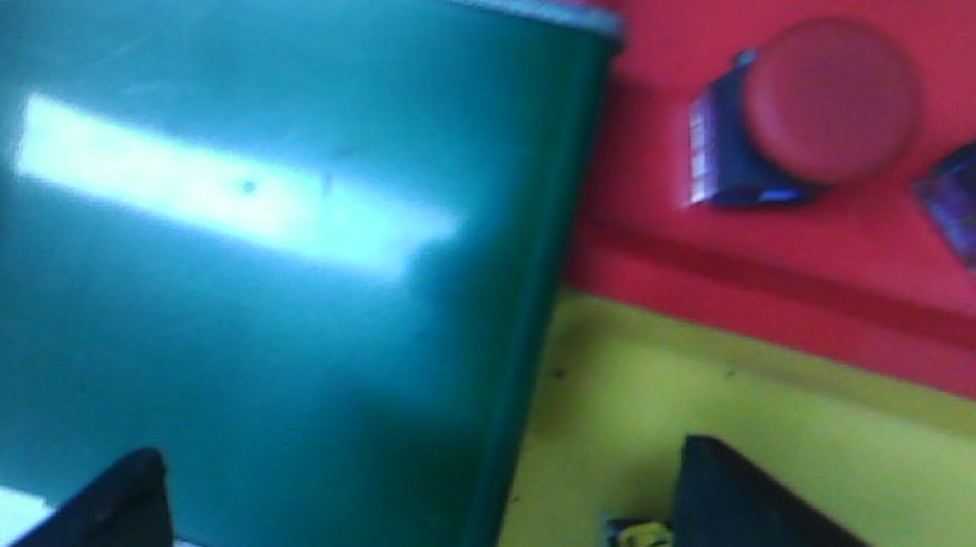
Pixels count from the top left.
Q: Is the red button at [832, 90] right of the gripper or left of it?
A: Right.
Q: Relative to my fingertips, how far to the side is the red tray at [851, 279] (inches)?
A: Right by 5.1 in.
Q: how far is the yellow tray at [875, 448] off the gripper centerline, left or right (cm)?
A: Right by 13.7 cm.
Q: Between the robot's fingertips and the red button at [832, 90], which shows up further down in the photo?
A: The robot's fingertips.
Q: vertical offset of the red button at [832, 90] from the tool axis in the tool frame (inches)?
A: Up by 1.7 in.
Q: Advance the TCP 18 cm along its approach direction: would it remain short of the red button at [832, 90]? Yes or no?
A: No.
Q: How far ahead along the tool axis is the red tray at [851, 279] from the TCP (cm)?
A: 15.1 cm.
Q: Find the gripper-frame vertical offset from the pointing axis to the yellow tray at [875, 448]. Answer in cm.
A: Down by 7.1 cm.
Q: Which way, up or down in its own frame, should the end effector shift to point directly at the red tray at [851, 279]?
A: Down.
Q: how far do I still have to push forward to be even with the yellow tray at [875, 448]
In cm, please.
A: 13.2 cm.
